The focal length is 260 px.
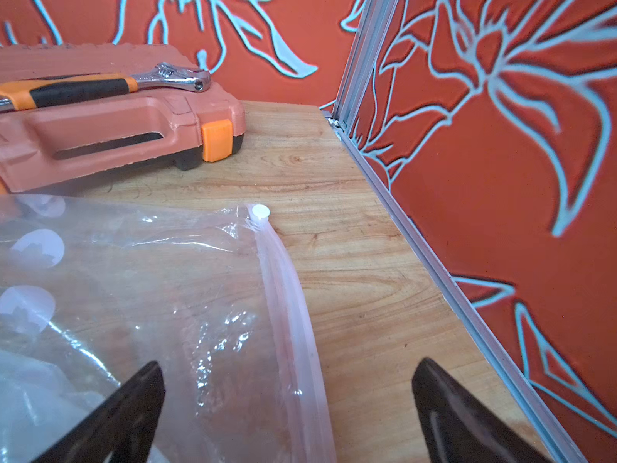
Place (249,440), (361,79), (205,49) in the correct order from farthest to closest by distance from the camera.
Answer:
(361,79)
(205,49)
(249,440)

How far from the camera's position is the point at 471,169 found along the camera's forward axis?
11.66 inches

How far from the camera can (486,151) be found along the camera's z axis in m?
0.281

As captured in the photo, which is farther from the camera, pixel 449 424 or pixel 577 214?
pixel 577 214

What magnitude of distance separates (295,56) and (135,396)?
50.2 centimetres

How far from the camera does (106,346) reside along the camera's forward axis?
15.2 centimetres

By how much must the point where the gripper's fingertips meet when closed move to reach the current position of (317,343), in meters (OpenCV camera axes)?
(0.012, 0.028, 0.096)

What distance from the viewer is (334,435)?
0.520 ft

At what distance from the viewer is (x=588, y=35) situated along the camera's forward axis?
0.679 ft

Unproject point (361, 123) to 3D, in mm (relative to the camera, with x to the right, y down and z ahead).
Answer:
(92, -178, 461)

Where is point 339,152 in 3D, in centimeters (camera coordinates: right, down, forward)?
(4.5, -10.9, 38.6)

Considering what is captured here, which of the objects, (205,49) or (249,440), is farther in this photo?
(205,49)

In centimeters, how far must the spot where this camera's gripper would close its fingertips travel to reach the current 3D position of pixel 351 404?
10.0

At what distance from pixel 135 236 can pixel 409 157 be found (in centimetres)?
34.7

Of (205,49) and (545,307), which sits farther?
(205,49)

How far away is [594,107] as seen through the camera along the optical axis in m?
0.210

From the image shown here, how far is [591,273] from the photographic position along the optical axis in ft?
0.742

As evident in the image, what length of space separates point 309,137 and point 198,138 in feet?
0.611

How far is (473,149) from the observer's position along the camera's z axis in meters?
0.292

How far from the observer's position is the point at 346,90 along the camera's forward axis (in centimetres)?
48.6

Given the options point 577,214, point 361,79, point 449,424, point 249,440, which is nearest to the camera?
point 449,424

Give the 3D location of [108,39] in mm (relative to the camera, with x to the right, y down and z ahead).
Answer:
(-285, -255, 343)

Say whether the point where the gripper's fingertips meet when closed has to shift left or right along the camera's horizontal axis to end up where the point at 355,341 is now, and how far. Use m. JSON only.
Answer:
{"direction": "right", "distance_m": 0.041}

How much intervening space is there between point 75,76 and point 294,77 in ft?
1.118

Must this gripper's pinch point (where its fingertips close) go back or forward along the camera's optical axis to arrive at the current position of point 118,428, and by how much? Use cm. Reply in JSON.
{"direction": "back", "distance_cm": 2.6}

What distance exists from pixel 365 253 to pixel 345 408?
131 millimetres

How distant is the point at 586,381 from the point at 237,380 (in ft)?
0.952
